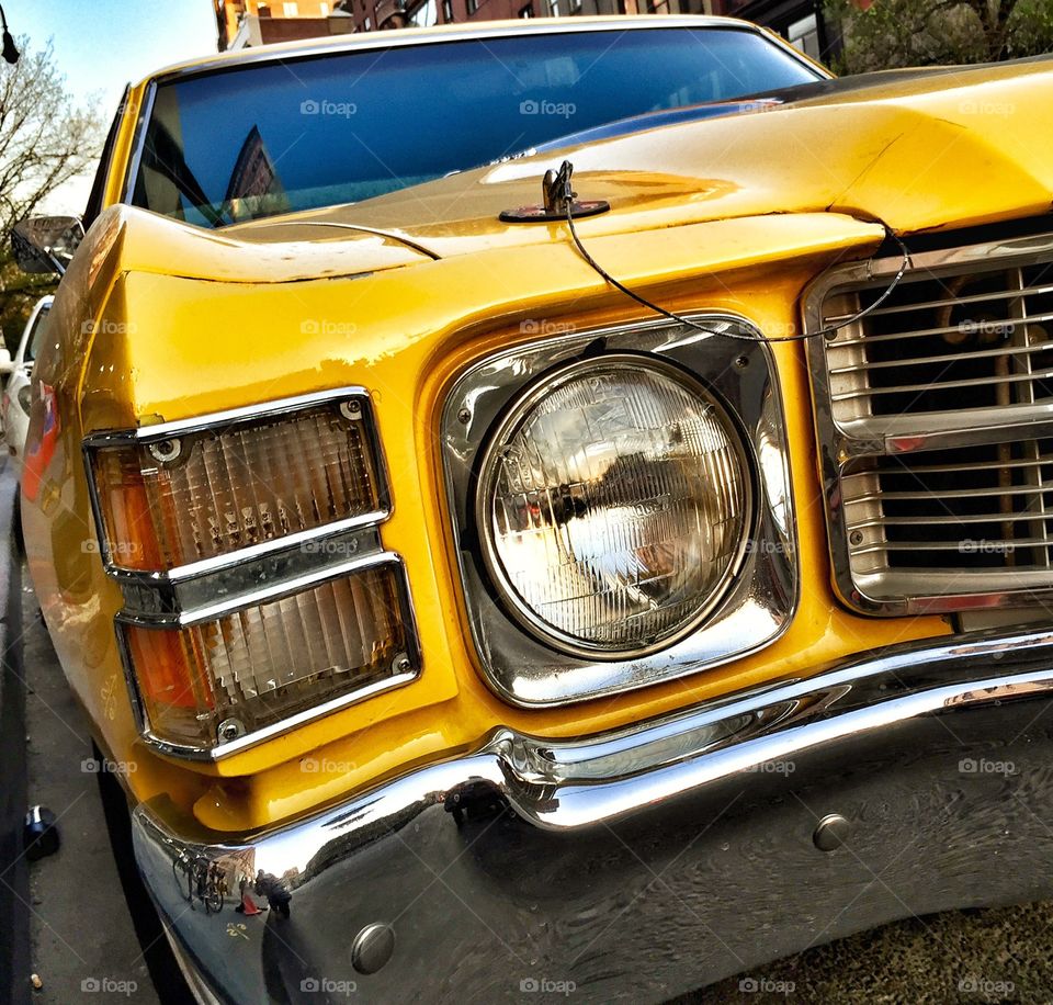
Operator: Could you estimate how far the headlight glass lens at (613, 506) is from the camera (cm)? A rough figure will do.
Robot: 89 cm.
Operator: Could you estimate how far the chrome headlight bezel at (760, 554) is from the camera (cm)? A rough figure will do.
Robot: 93 cm.
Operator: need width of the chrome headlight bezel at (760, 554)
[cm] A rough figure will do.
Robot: 23 cm.
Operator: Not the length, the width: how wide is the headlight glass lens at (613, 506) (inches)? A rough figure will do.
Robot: 7 in.
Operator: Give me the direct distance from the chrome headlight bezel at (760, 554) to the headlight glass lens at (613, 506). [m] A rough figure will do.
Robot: 0.10 m.
